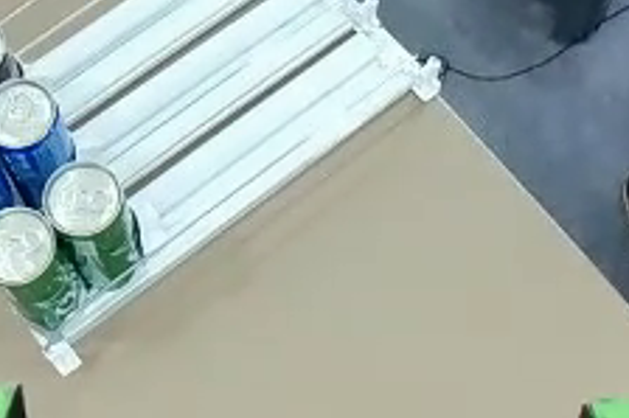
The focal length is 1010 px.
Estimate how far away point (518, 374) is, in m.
0.733
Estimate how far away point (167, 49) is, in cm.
83.6
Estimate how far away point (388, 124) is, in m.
0.816
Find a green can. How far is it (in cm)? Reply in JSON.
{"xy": [21, 259], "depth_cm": 62.0}
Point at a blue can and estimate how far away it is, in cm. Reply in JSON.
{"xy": [21, 119], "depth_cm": 66.0}
